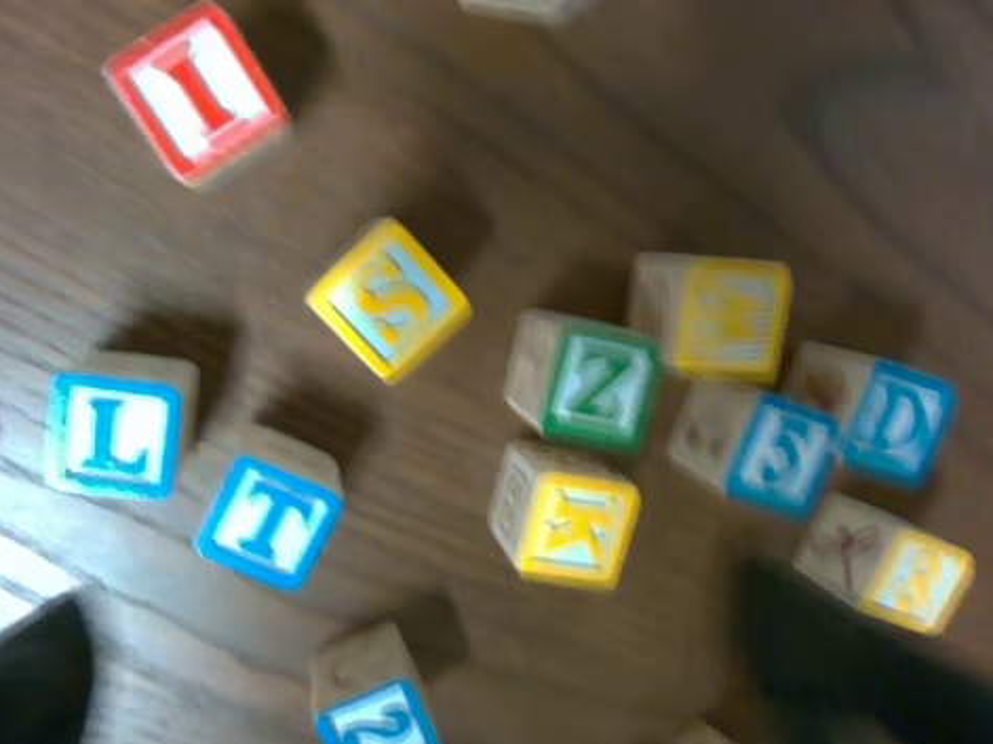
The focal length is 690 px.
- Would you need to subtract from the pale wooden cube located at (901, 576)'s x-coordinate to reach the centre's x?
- Yes.
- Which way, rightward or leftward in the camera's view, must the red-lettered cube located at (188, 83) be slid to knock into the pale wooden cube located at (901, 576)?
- Rightward.
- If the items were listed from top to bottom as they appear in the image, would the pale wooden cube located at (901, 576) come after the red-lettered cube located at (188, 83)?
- Yes.
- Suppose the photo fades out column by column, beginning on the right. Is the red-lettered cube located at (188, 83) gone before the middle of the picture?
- No.
